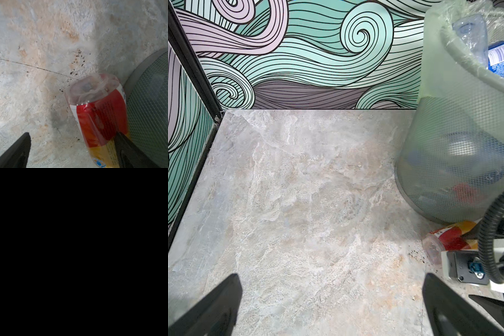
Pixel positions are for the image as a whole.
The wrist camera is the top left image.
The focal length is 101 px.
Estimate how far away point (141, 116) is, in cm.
12.3
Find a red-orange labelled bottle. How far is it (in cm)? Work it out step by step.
Pixel: (98, 116)
Endpoints: (80, 132), (126, 113)
Apparent size = √((126 − 80)² + (132 − 113)²) = 50 px
Physical size ≈ 4.7 cm
Depth = focal length × physical size / apparent size = 101 × 4.7 / 50 = 9.5 cm
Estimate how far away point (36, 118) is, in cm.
13.4
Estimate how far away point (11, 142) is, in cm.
13.2
